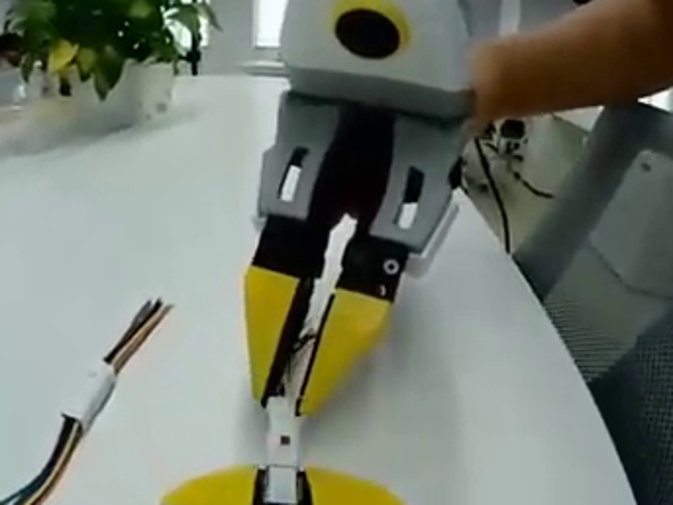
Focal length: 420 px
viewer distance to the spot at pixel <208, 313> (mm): 221
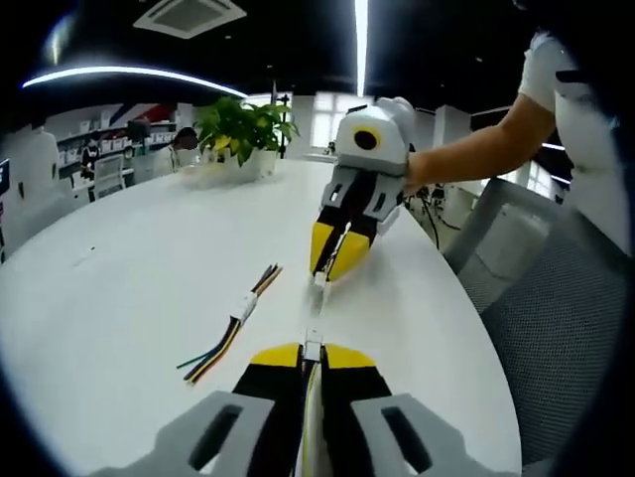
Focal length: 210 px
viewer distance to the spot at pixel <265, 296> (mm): 197
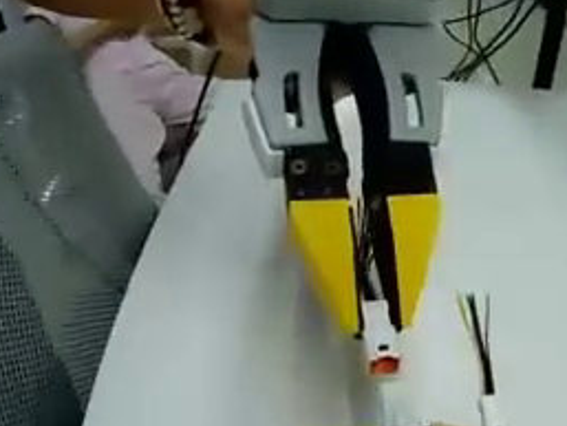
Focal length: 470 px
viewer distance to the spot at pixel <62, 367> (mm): 238
